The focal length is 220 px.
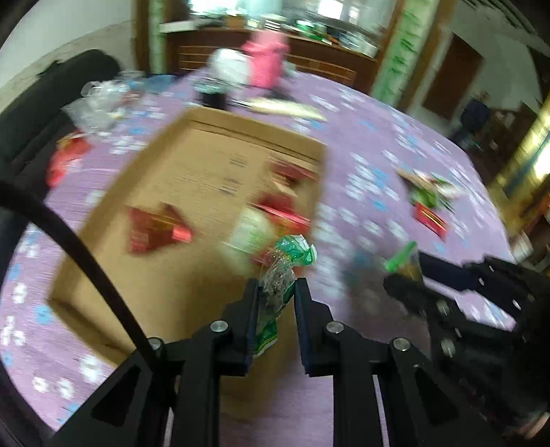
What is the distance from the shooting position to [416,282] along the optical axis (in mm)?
116

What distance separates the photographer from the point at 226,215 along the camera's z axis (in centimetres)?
21.5

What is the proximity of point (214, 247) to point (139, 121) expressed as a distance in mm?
282

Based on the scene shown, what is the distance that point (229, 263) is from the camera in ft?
0.616

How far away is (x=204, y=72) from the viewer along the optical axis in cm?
44.7

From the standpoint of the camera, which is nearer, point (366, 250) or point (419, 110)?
point (366, 250)

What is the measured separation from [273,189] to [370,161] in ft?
0.682

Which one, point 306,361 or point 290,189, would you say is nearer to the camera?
point 306,361

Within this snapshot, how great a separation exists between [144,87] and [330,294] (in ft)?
3.765

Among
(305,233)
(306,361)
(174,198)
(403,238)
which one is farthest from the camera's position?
(403,238)

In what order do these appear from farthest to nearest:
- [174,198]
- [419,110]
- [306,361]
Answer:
[419,110] → [174,198] → [306,361]

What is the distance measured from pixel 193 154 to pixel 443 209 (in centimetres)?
40.6

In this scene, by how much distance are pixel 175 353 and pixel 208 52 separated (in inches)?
51.78

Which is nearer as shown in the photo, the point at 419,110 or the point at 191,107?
the point at 191,107

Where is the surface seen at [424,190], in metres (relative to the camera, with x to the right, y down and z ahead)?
(0.225, -0.052, 0.275)

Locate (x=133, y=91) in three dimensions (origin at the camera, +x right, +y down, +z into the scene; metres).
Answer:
(-0.652, -0.619, 0.726)

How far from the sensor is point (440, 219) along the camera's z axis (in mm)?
262

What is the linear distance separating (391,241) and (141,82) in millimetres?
1190

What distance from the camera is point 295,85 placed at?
46.0cm

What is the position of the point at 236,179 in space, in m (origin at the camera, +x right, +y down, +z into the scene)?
(-0.044, -0.050, 0.244)

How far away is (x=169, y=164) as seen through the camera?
0.798 ft

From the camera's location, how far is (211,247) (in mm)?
193

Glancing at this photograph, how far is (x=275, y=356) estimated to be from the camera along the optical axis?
150 millimetres
